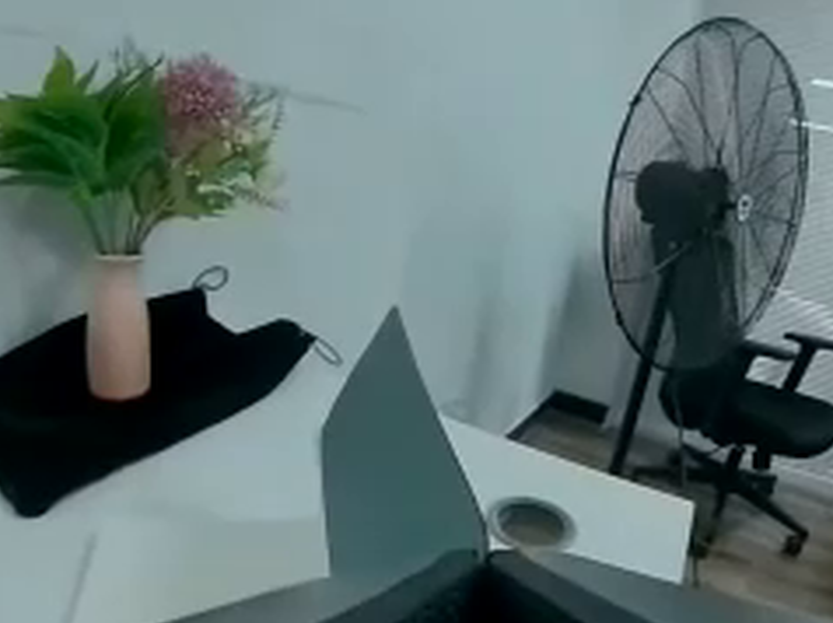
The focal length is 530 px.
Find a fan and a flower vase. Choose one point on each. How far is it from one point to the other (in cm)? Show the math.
Fan: pixel (712, 159), depth ~ 106.4 cm
Flower vase: pixel (113, 295), depth ~ 39.9 cm
Gap in the image plane ~ 87.1 cm
Depth gap = 106.4 - 39.9 = 66.5 cm
Total distance = sqrt(gap in the image plane**2 + depth gap**2) = sqrt(87.1**2 + 66.5**2) = 109.6 cm
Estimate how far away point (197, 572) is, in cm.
25.8
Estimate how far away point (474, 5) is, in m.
0.997
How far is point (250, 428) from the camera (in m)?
0.422
